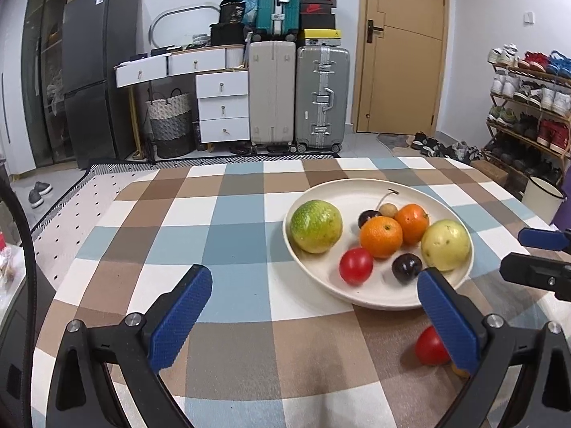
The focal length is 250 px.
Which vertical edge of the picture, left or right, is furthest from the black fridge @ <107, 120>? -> Right
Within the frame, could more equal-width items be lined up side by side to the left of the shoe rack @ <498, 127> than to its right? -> Yes
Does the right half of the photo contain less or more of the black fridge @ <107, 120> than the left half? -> Less
